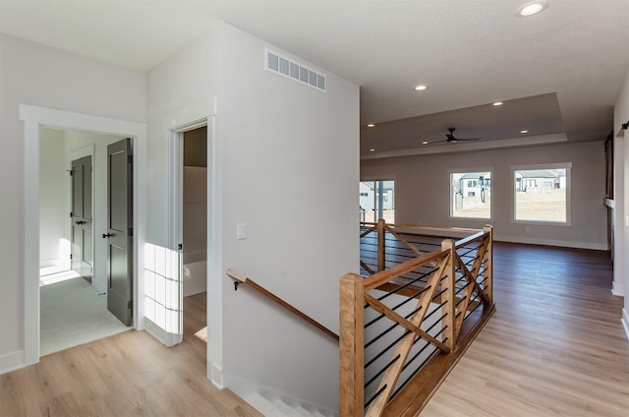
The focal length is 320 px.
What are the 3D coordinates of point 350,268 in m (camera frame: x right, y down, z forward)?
(0.41, 0.68, 3.65)

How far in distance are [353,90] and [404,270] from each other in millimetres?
2343

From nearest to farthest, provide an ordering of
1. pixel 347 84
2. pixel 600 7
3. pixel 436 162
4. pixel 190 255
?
pixel 600 7 < pixel 347 84 < pixel 190 255 < pixel 436 162

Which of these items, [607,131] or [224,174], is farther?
[607,131]

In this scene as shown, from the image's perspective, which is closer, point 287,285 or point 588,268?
point 287,285

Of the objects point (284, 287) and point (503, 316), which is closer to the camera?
point (284, 287)

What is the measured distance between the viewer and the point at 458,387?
2.33 metres

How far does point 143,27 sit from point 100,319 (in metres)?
3.11

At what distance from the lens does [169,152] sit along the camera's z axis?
9.93 ft

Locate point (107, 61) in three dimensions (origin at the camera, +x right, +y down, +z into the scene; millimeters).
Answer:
(-1999, -1420, 3117)

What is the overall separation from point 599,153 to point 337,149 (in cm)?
763

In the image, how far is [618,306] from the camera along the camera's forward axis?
3832 millimetres

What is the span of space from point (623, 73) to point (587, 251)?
5725 mm

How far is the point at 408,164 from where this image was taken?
415 inches

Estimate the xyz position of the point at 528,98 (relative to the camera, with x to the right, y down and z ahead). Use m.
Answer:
(3.14, -1.61, 4.74)

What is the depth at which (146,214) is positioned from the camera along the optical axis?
11.1ft

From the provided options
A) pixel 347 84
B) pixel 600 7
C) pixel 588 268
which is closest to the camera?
pixel 600 7

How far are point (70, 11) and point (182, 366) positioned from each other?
2.83m

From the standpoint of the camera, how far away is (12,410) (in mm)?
2135

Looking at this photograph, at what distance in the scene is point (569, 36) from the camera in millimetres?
2564

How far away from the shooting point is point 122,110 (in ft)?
10.6

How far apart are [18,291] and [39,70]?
1.86 metres

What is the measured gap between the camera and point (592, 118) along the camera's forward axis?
17.1ft
